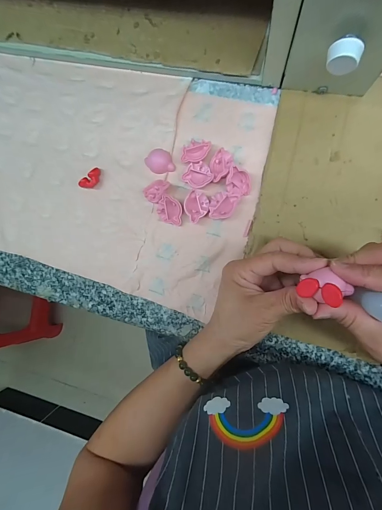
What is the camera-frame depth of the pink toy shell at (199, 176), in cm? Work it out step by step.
Edge pixels: (182, 176), (213, 176)
Real span parallel to the image plane ≈ 3.5 cm
Span in pixels = 213 - 182 = 31 px
Focal length ≈ 260 px
Distance from the camera = focal length * real span / span in pixels = 260 * 3.5 / 31 = 29.4 cm
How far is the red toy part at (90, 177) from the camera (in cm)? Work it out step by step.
Edge pixels: (80, 187), (100, 169)
Real span parallel to the image plane ≈ 3.3 cm
Span in pixels = sqrt((100 - 80)^2 + (187 - 169)^2) = 27 px
Distance from the camera = focal length * real span / span in pixels = 260 * 3.3 / 27 = 31.8 cm
